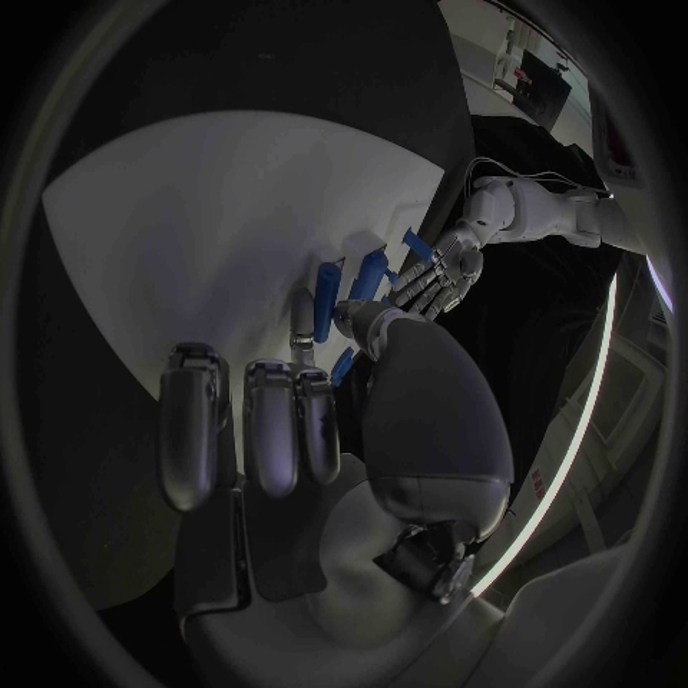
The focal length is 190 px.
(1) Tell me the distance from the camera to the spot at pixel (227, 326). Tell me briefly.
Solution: Depth: 8.7 centimeters.
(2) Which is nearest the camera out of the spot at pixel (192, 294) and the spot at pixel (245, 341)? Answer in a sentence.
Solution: The closer one is the spot at pixel (192, 294).
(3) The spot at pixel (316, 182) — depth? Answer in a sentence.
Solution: It's roughly 8.1 centimeters from the lens.
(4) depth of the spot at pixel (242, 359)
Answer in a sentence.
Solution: The camera is 11.2 centimeters from the spot at pixel (242, 359).
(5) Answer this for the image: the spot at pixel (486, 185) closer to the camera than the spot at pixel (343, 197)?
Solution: no
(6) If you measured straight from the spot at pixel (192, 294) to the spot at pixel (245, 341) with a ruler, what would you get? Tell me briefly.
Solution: Looks like 4.6 centimeters.
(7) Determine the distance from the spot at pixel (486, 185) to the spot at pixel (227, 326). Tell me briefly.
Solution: approx 45.5 centimeters
